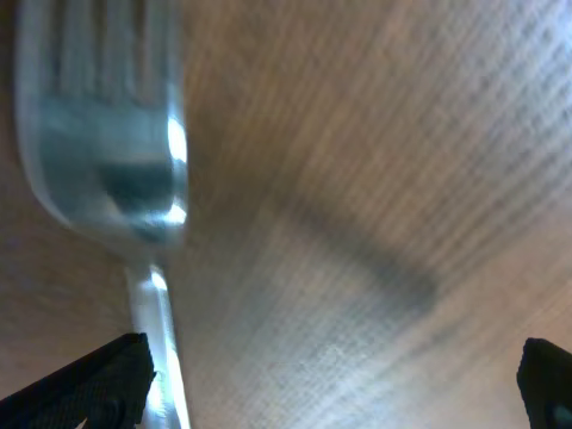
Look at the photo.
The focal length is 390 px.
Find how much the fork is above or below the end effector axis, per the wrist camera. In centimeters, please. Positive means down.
-6.0
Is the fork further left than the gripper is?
yes
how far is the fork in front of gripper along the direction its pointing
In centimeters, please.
0.9
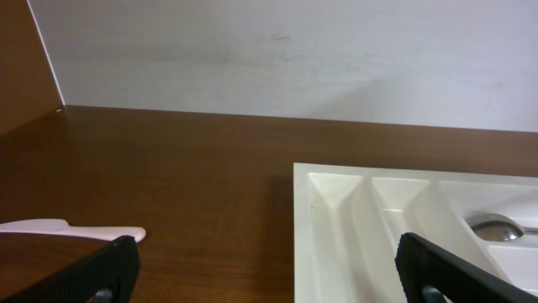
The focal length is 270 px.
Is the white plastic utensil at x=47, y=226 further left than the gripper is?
yes
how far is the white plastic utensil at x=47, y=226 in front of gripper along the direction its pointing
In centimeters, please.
17.7
